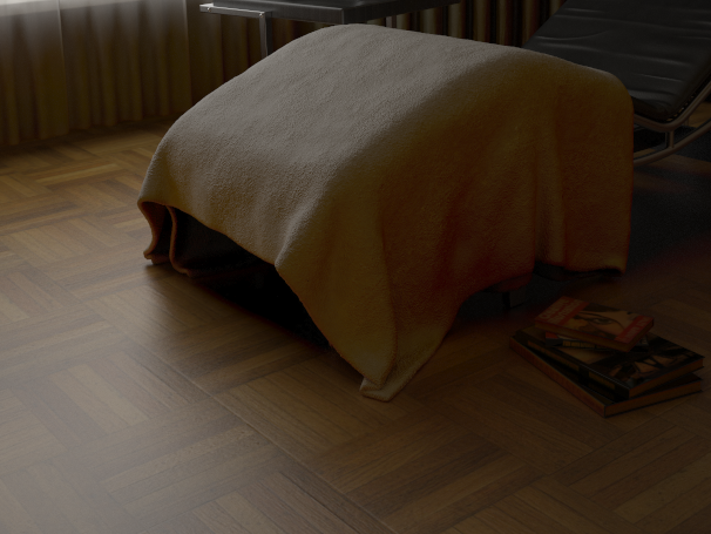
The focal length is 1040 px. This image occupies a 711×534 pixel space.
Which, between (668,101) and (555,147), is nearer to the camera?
(555,147)

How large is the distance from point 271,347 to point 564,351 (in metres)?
0.54

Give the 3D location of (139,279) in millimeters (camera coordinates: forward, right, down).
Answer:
(2303, -479, 28)

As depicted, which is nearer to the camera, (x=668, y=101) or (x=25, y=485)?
(x=25, y=485)

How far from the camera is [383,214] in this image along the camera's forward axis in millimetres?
1831

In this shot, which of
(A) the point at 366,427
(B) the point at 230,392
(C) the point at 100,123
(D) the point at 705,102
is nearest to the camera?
(A) the point at 366,427

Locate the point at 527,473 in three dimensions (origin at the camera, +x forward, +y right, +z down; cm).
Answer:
(159, 25, 30)

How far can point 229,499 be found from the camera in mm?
1544

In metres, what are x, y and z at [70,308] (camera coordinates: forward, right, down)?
(2.17, -0.59, 0.08)

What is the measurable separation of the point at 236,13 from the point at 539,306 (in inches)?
49.1

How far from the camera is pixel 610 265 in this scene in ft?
7.28

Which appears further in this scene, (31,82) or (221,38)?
(221,38)

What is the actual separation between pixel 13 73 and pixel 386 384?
1948 mm

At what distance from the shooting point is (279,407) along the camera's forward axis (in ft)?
5.84

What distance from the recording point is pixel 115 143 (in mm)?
3385

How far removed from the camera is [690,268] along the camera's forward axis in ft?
7.55

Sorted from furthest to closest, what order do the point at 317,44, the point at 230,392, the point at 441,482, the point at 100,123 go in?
1. the point at 100,123
2. the point at 317,44
3. the point at 230,392
4. the point at 441,482

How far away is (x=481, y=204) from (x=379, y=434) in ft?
1.70

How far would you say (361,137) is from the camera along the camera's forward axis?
6.03ft

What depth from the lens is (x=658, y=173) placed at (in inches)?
116

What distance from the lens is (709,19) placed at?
99.0 inches

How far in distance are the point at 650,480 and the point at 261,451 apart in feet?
1.90

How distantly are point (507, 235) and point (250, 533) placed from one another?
83 cm
